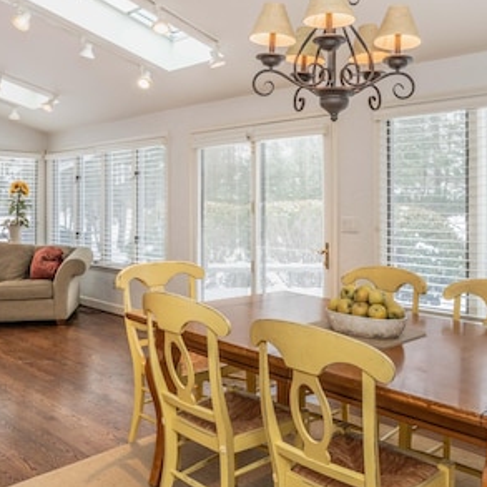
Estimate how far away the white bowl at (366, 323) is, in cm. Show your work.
Edge pixels: (327, 321), (404, 329)
Real size ≈ 30.5 cm
Apparent size = √((404 - 327)² + (329 - 321)²) = 77 px
Focal length ≈ 550 px
Distance from the camera = focal length × real size / apparent size = 550 × 30.5 / 77 = 217.9 cm
